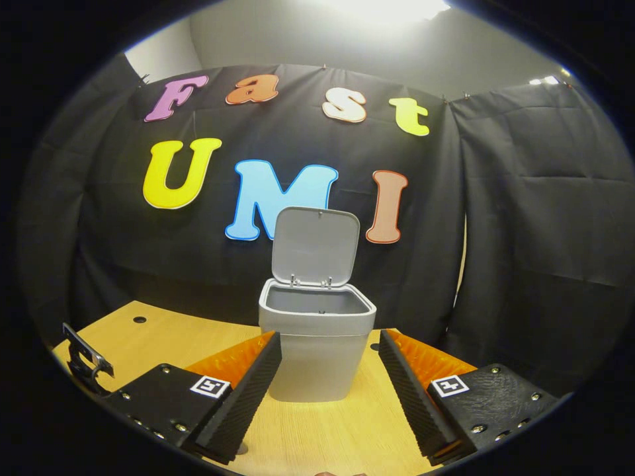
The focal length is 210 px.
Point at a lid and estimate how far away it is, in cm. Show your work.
Pixel: (315, 240)
Opposite edges: (273, 242), (355, 251)
Apparent size = √((355 − 273)² + (251 − 242)²) = 82 px
True size ≈ 18.9 cm
Depth = focal length × true size ÷ apparent size = 210 × 18.9 ÷ 82 = 48.4 cm
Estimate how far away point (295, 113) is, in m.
0.630
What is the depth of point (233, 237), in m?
0.618
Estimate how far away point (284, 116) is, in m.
0.623
